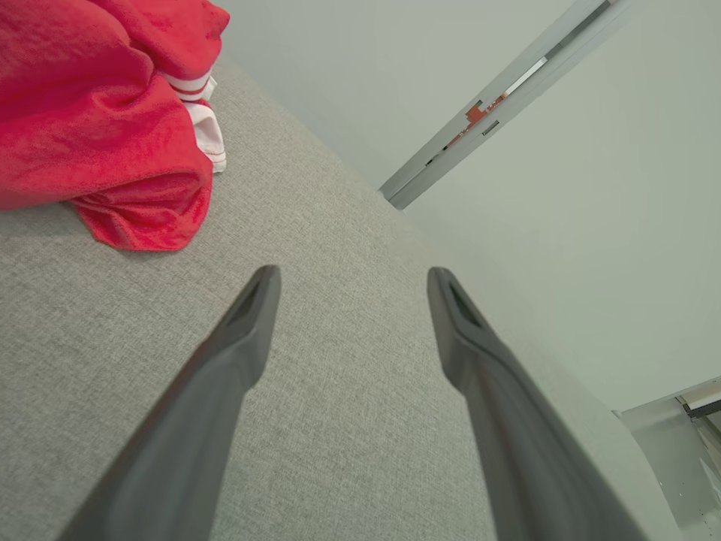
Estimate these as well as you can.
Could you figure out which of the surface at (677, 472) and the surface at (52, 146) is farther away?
The surface at (677, 472)

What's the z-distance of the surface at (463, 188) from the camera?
30.0 in

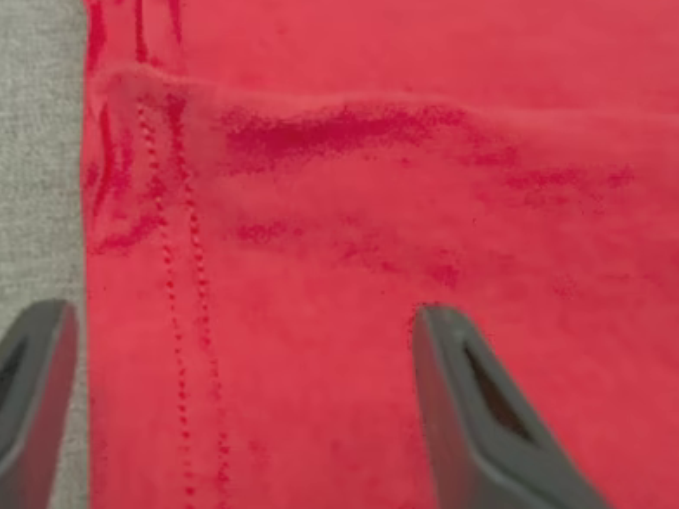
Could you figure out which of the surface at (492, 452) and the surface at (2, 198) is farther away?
The surface at (2, 198)

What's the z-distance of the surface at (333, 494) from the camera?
4.7 in

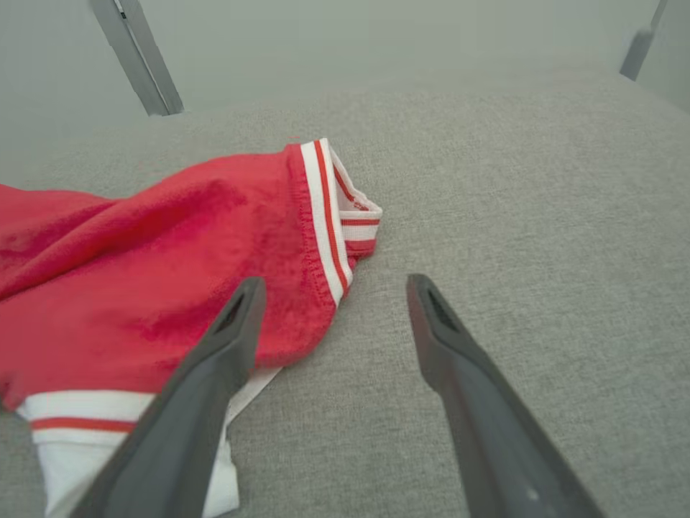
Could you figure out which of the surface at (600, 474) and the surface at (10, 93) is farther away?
The surface at (10, 93)

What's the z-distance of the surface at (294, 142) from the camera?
11.6 in

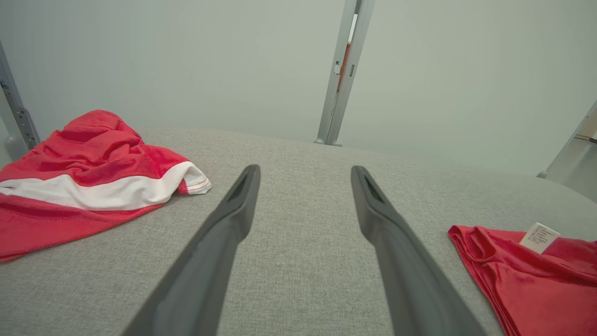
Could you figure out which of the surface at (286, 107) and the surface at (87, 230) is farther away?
The surface at (286, 107)

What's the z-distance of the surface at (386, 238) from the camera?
2.8 in

